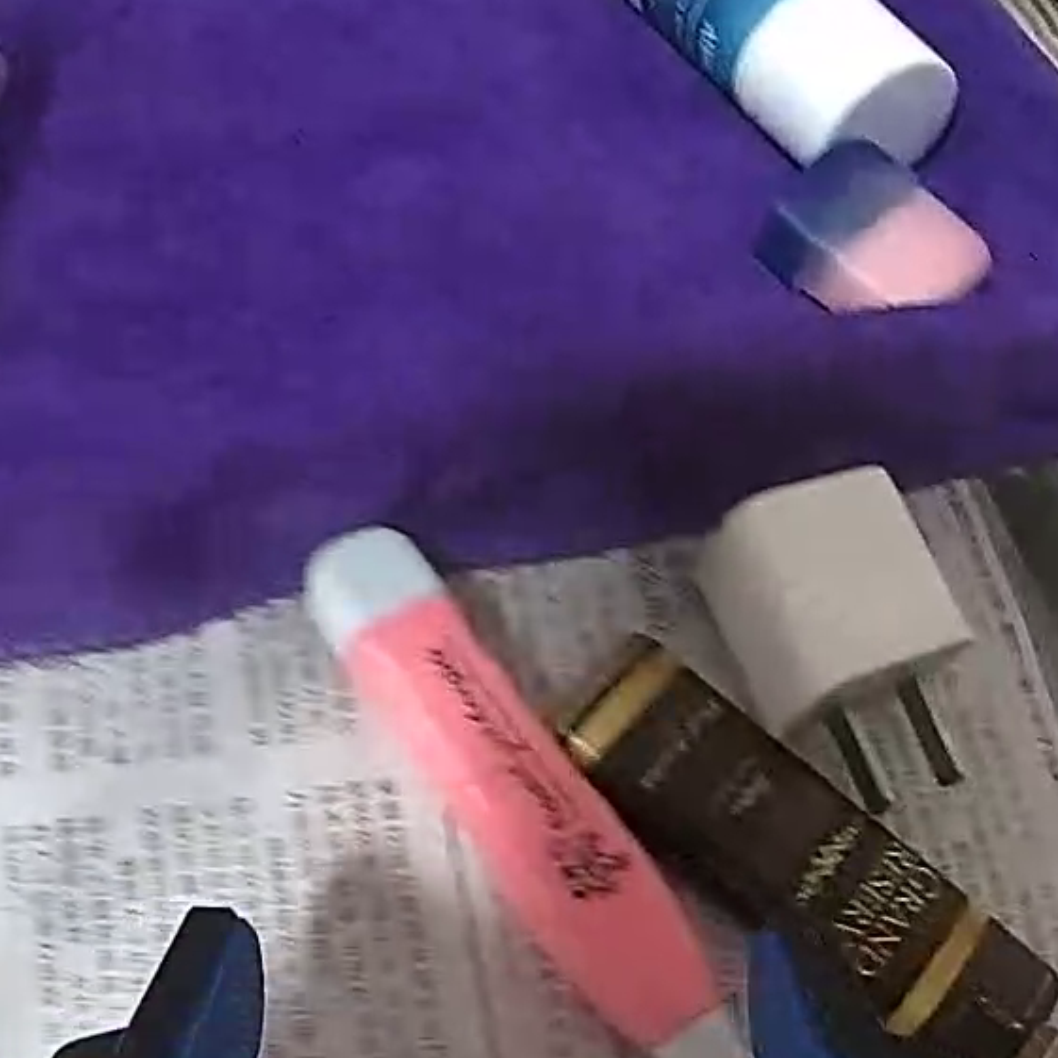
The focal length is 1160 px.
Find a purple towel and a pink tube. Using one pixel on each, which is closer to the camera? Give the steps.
Purple towel: pixel (244, 183), depth ≈ 19.5 cm
Pink tube: pixel (508, 806), depth ≈ 14.2 cm
Comparison: 14.2 < 19.5
Closer to the camera: pink tube
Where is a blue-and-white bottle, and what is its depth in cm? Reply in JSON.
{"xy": [772, 14], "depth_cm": 19.2}
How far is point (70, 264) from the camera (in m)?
0.183
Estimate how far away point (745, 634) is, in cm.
15.7
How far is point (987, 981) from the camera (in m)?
0.140
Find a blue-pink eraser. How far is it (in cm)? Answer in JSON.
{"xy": [876, 249], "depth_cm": 18.2}
